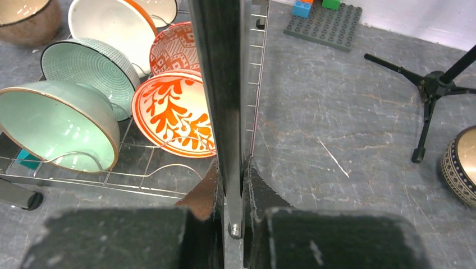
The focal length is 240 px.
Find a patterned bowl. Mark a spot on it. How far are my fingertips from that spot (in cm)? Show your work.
Where the fingertips would meet: pixel (234, 162), depth ≈ 15.0 cm
Patterned bowl: pixel (169, 101), depth ≈ 26.2 cm
Ahead = object depth − fingertip depth = 26.2 − 15.0 = 11.2 cm
Right of the fingertips ≈ -7.1 cm
Down from the fingertips ≈ -5.4 cm
Straight-line distance = √(ahead² + right² + down²) = √(11.2² + (-7.1)² + (-5.4)²) = 14.3 cm
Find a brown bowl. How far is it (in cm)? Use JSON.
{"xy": [30, 17], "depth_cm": 38.3}
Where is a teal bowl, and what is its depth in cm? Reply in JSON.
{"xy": [58, 121], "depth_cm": 27.3}
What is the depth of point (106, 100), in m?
0.268
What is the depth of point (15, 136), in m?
0.253
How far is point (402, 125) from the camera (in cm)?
36.8
